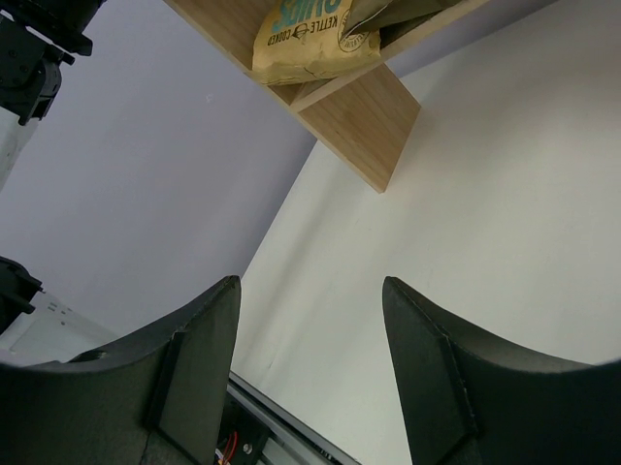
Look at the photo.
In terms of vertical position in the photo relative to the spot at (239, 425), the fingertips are further up.
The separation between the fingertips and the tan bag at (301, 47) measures 0.357m.
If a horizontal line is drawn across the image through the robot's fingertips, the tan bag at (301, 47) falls above it.
